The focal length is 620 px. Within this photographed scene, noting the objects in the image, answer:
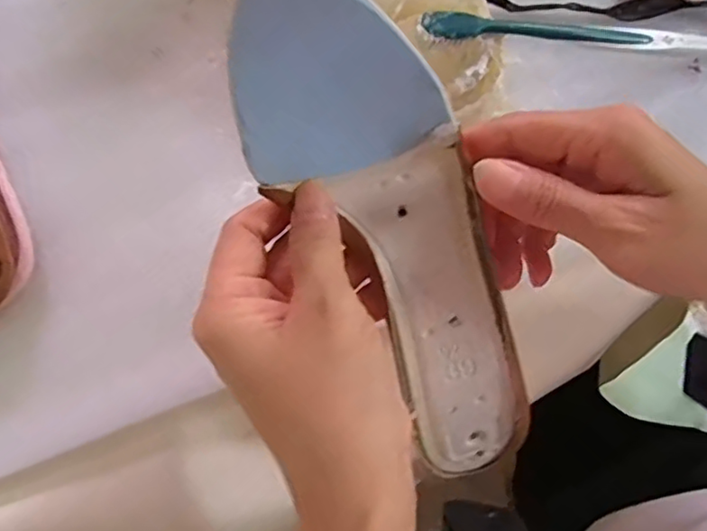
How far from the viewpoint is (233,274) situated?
22.3cm

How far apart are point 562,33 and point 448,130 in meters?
0.125

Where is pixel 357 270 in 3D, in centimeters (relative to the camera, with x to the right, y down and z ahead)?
(0.2, 0.2, 24.8)

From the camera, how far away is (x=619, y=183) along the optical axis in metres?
0.216

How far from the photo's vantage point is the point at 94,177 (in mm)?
328

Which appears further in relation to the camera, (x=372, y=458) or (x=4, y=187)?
(x=4, y=187)

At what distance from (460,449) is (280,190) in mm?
143

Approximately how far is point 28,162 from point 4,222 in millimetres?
35

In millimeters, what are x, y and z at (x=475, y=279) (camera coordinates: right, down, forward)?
(49, 5, 250)

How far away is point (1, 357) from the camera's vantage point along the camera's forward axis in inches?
12.14

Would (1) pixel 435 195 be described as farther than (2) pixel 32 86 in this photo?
No

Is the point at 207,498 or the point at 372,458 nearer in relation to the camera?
the point at 372,458

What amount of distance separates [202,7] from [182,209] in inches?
5.19

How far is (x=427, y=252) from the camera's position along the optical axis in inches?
9.84

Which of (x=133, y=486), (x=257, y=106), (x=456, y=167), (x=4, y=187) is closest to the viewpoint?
(x=257, y=106)

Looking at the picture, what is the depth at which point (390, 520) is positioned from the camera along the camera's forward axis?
0.677 feet

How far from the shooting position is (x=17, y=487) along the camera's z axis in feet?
0.964

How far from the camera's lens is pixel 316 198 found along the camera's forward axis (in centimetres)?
23.4

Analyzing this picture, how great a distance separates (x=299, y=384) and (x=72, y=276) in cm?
17.4

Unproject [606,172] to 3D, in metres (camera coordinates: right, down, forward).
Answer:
(0.091, -0.033, 0.218)

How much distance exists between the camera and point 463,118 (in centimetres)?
29.6

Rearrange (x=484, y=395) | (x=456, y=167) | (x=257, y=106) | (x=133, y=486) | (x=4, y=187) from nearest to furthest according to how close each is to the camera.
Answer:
(x=257, y=106)
(x=456, y=167)
(x=484, y=395)
(x=133, y=486)
(x=4, y=187)

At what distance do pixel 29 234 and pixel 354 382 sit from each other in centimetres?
20.7
